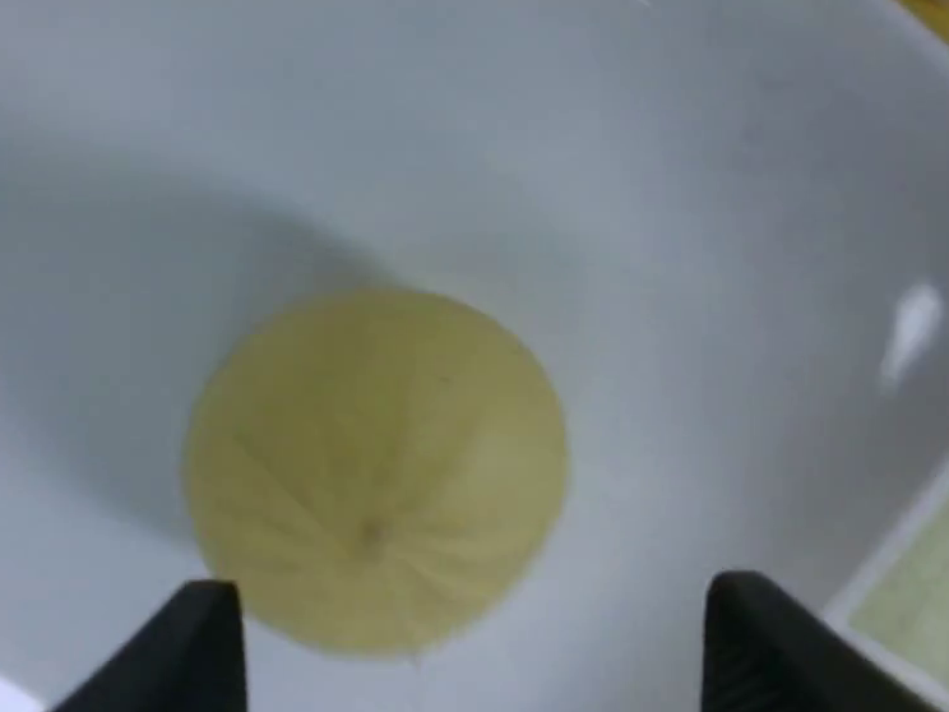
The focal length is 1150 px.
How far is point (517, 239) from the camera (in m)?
0.180
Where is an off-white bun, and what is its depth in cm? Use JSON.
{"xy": [375, 442], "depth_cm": 14.6}
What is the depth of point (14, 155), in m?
0.178
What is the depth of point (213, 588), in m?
0.113
